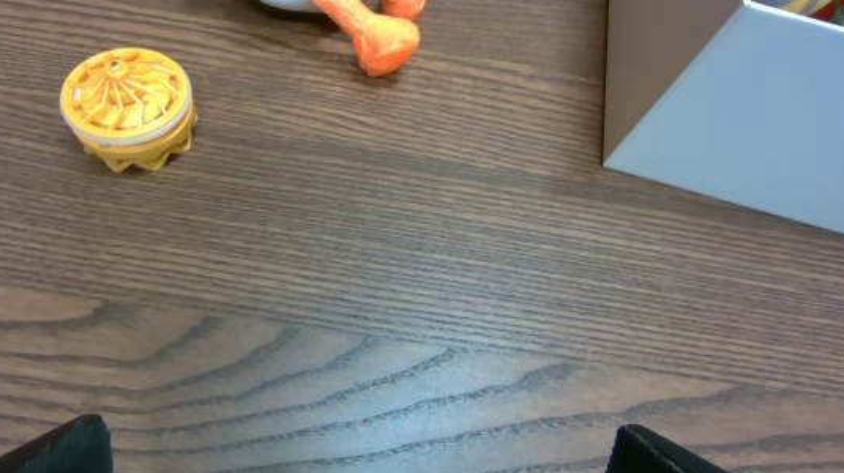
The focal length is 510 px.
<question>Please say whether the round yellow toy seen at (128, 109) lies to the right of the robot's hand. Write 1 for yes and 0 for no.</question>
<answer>0</answer>
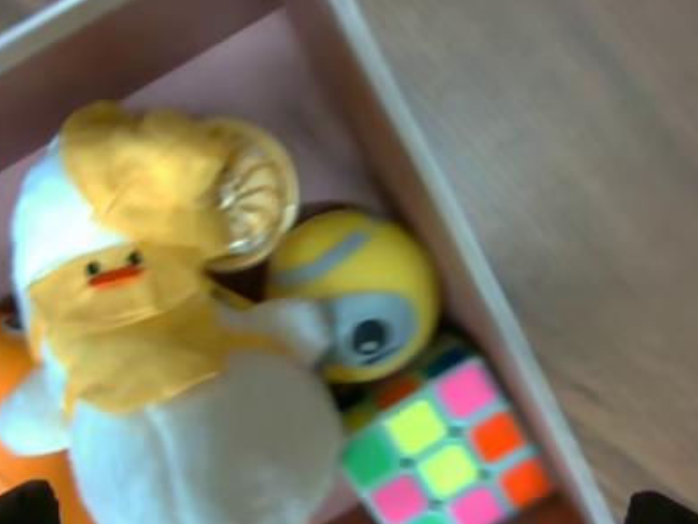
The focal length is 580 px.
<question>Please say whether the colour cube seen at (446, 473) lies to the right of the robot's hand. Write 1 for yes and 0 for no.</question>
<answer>1</answer>
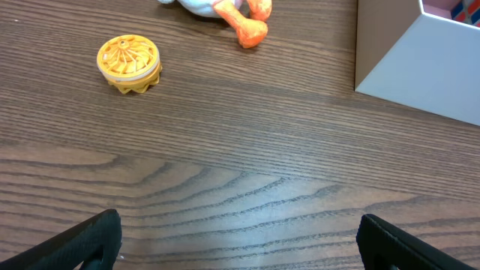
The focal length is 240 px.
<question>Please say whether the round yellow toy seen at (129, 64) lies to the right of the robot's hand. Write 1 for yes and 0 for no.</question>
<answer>0</answer>
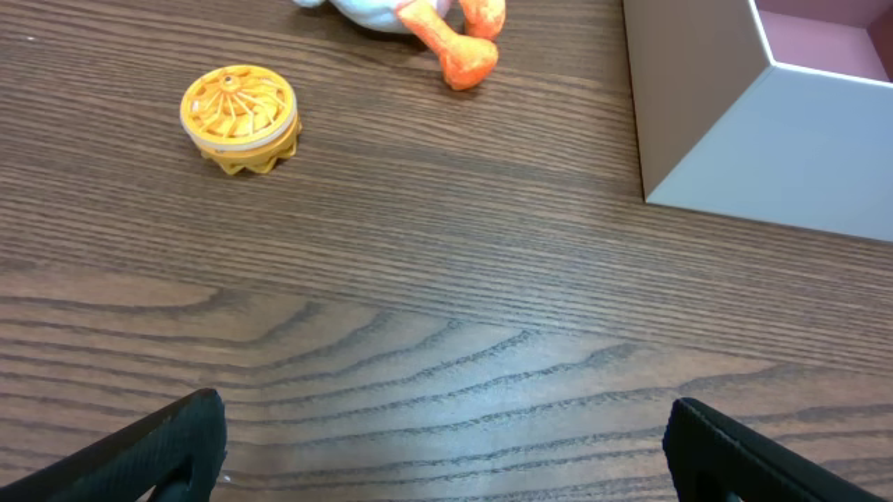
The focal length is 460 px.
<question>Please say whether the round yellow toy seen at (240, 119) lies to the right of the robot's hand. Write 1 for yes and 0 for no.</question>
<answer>0</answer>
